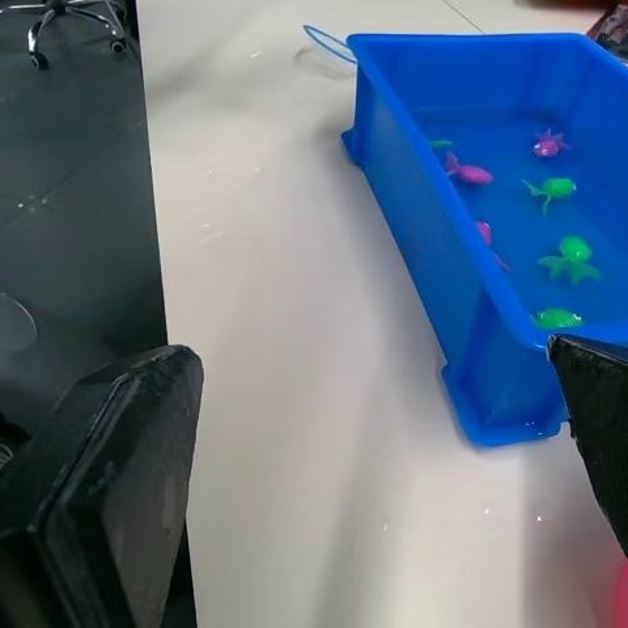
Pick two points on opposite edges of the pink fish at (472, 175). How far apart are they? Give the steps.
Physical size ≈ 3.3 cm
Edges: (447, 162), (489, 184)
Size in the image = sqrt((489 - 447)^2 + (184 - 162)^2) = 47 px
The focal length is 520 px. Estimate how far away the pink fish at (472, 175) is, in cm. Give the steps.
Distance = focal length * physical size / size in the image = 520 * 3.3 / 47 = 36.5 cm
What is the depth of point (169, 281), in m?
0.295
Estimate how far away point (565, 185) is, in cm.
34.4
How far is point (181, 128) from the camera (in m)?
0.401
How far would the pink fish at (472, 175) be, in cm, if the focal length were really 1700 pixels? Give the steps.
Distance = focal length * physical size / size in the image = 1700 * 3.3 / 47 = 119.4 cm
